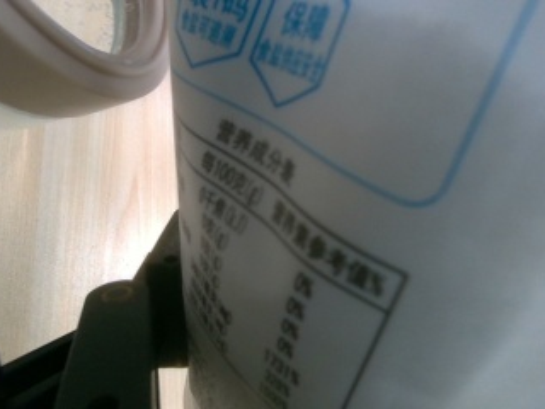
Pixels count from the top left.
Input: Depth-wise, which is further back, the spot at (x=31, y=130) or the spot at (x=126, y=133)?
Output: the spot at (x=126, y=133)
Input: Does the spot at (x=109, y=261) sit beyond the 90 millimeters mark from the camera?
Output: yes
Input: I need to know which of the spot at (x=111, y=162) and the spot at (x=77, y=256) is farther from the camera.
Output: the spot at (x=111, y=162)
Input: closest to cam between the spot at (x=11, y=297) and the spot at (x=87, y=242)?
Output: the spot at (x=11, y=297)
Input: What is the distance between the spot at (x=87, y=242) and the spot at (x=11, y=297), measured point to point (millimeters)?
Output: 47 millimeters
